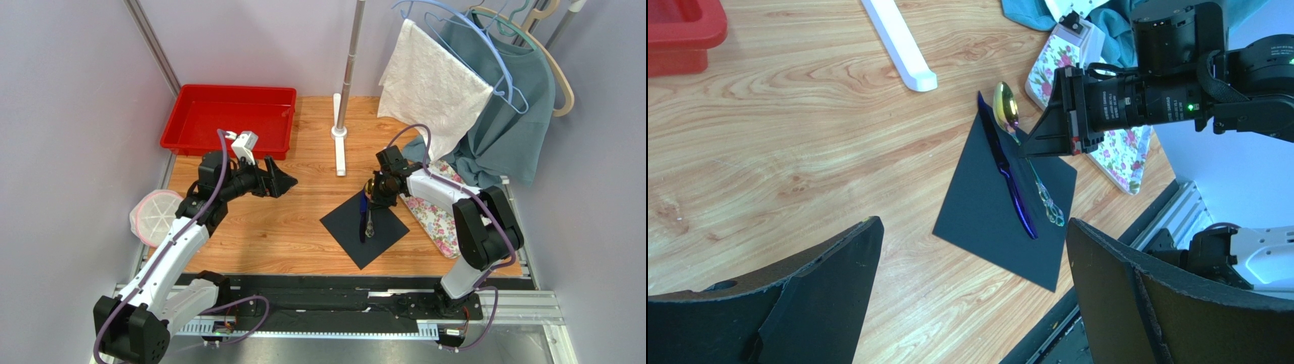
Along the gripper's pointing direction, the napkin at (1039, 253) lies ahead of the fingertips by 13.6 centimetres.
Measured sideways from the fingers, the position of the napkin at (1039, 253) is 8.6 centimetres right.
